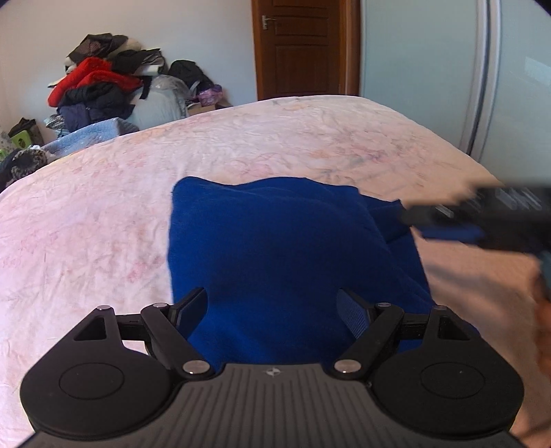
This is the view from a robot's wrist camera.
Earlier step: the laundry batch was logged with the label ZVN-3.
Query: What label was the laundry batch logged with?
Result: The laundry batch was logged with the label ZVN-3.
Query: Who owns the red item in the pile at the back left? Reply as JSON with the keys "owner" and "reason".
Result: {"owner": null, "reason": "The photo does not show who owns the red item."}
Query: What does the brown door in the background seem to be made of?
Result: Wood
Query: The spot located at (430, 69) is how far from the camera?
Result: That's 699 millimeters.
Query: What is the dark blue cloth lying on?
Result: A bed with a pale pink sheet
Query: how far away is the bed located at (86, 241) from the camera in this shot
Result: Depth: 286 millimeters.
